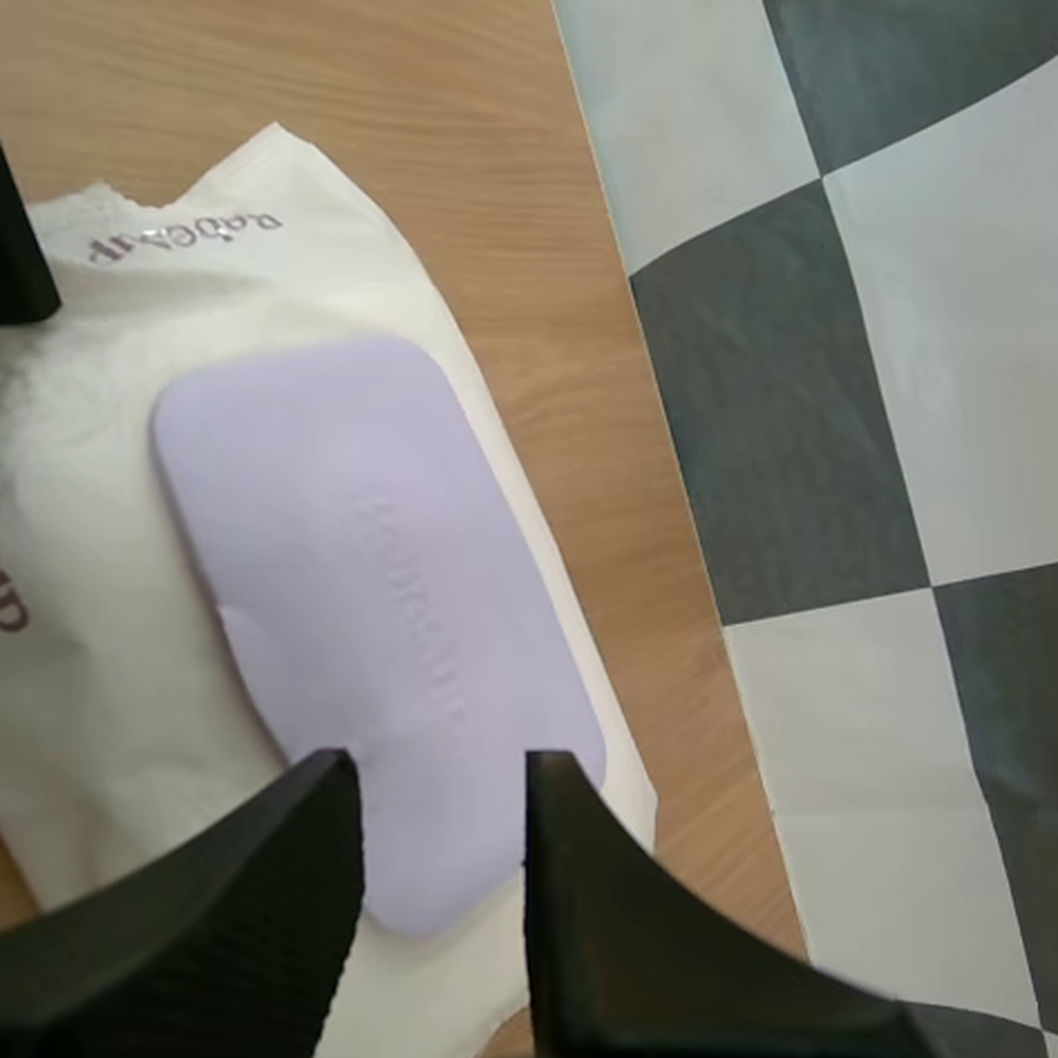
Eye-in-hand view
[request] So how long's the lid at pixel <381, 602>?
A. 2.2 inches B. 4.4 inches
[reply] B. 4.4 inches
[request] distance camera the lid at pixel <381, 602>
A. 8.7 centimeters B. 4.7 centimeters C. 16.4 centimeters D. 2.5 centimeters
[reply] C. 16.4 centimeters
